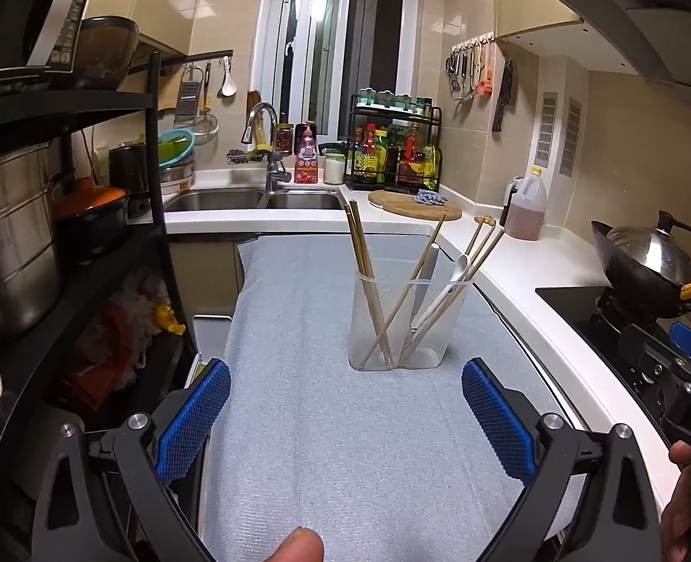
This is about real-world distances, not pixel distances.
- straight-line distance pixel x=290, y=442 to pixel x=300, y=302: 28.3 cm
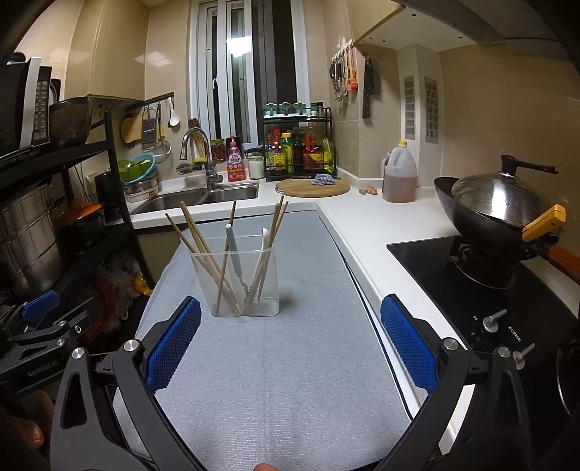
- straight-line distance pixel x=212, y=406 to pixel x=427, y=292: 41.5 cm
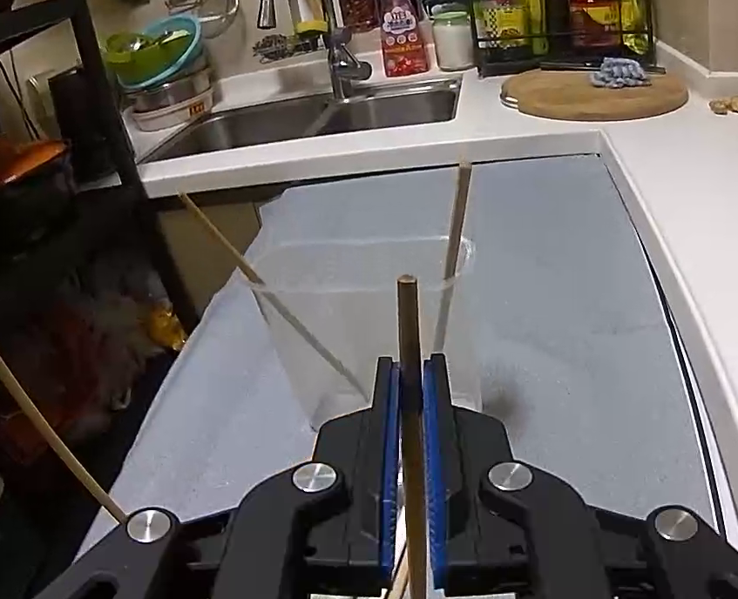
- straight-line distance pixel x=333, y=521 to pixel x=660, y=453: 34.2 cm
